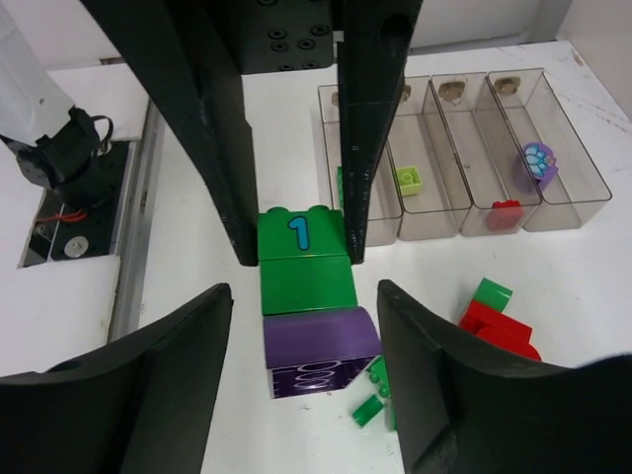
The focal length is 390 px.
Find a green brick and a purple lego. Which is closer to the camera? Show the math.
Green brick: pixel (297, 285), depth ≈ 13.0 cm
Purple lego: pixel (317, 350), depth ≈ 10.7 cm
Depths: 10.7 < 13.0
Closer: purple lego
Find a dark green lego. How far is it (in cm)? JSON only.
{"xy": [490, 293], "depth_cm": 39.7}
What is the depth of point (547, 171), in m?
0.49
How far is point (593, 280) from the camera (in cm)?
44.2
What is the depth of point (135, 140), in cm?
59.1
